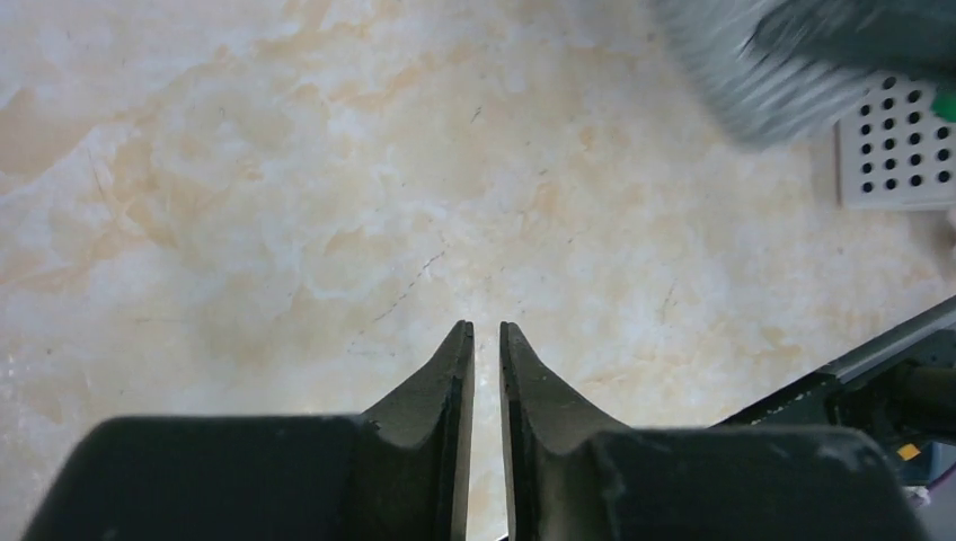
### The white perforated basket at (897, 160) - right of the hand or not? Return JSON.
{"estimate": true}

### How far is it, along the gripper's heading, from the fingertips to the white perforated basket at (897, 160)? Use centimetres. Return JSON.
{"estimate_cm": 21.0}

